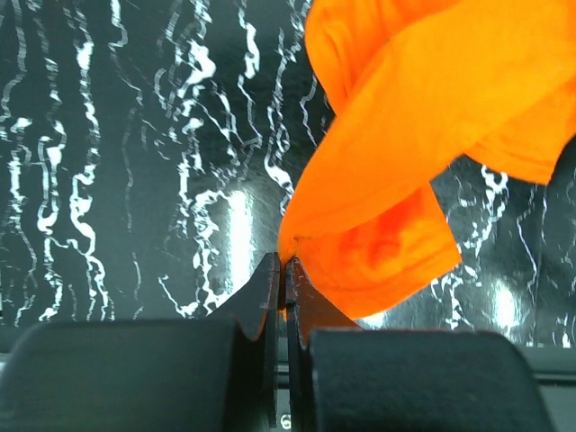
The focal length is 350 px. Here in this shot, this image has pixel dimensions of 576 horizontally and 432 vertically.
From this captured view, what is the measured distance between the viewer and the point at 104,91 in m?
0.367

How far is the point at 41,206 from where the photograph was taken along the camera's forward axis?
0.382 m

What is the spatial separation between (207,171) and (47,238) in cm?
19.6

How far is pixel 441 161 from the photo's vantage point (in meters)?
0.304

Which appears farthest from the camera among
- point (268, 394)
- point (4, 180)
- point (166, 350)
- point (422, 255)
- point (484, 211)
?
point (4, 180)

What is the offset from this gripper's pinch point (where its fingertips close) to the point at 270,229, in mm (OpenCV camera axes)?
(-18, -8, 220)

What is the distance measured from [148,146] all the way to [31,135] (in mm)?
131

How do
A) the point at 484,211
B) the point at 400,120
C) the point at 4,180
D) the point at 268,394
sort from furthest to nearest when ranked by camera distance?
the point at 4,180
the point at 484,211
the point at 400,120
the point at 268,394

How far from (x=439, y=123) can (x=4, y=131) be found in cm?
44.4

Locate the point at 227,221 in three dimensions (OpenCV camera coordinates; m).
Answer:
(-0.066, 0.003, 0.371)

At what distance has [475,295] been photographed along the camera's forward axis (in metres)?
0.363

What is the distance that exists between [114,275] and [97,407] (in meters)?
0.398

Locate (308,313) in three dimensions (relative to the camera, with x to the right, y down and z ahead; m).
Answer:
(0.005, 0.023, 0.084)

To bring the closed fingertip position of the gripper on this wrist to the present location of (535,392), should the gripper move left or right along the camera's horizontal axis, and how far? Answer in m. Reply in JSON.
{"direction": "right", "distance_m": 0.024}

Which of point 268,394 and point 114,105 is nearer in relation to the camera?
point 268,394

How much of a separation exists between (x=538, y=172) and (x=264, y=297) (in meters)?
0.357

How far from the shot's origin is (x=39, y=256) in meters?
0.387

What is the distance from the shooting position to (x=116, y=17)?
0.360m

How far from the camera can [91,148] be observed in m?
0.373

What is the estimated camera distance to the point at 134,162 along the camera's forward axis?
37.2 centimetres

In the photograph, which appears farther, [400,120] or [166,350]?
[400,120]

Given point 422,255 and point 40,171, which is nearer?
point 422,255

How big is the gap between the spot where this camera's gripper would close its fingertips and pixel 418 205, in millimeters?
212

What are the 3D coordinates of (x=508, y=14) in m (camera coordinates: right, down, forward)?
(0.181, -0.170, 0.288)

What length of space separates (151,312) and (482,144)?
384 millimetres

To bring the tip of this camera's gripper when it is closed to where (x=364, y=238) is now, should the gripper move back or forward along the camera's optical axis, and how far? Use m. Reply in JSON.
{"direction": "forward", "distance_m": 0.160}

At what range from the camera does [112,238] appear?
0.380 metres
